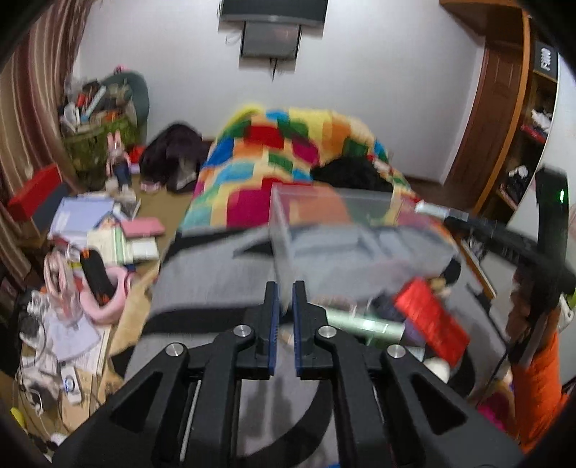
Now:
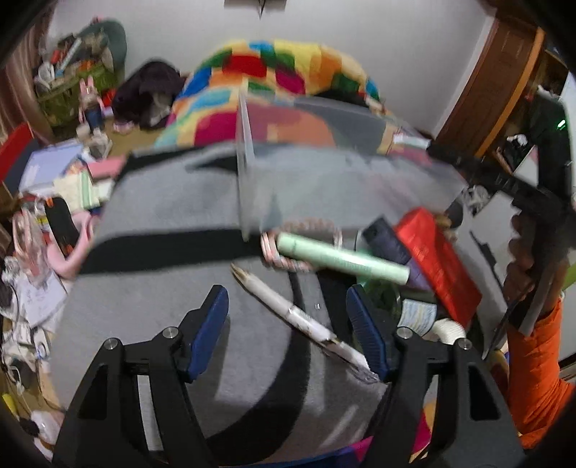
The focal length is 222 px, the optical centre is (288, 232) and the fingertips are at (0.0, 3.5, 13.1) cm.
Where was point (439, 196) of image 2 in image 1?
[436, 261]
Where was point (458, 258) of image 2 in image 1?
[447, 312]
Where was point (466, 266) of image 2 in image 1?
[455, 317]
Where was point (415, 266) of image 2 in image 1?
[410, 323]
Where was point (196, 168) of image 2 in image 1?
[241, 253]
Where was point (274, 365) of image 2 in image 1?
[302, 408]
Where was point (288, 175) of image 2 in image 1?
[314, 258]
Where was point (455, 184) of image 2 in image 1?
[451, 249]
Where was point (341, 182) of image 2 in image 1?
[355, 259]
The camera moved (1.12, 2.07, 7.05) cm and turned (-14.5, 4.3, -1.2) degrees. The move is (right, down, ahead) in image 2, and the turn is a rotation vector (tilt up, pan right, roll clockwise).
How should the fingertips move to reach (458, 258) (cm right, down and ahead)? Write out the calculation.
Same point in image 1: (447, 312)
Lens distortion: too large to triangulate
Depth by eye ~ 17.6 cm
Right of the camera ~ 17.3 cm
Down from the camera ~ 2.6 cm
Offset = (right, down, depth) - fingertips = (17.3, 2.6, 17.6) - (0.0, 3.5, 13.1) = (17.3, -0.9, 4.5) cm
If I closed now, would that point be between the fingertips? no
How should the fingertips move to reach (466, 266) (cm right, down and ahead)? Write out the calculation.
Same point in image 1: (455, 317)
Lens distortion: too large to triangulate
Depth by eye ~ 22.0 cm
Right of the camera ~ 23.5 cm
Down from the camera ~ 4.5 cm
Offset = (right, down, depth) - fingertips = (23.5, 4.5, 22.0) - (0.0, 3.5, 13.1) = (23.5, 1.0, 8.9) cm
If I closed now, would that point be between the fingertips? no
